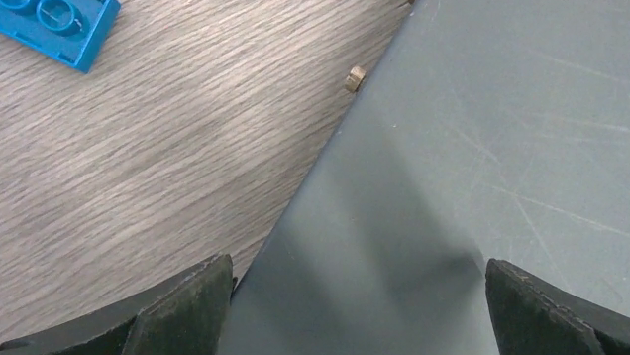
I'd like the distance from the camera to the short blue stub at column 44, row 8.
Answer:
163 millimetres.
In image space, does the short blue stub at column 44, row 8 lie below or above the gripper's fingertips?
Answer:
Above.
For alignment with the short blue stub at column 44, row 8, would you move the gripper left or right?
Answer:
Left.
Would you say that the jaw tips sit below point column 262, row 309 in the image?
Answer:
No.
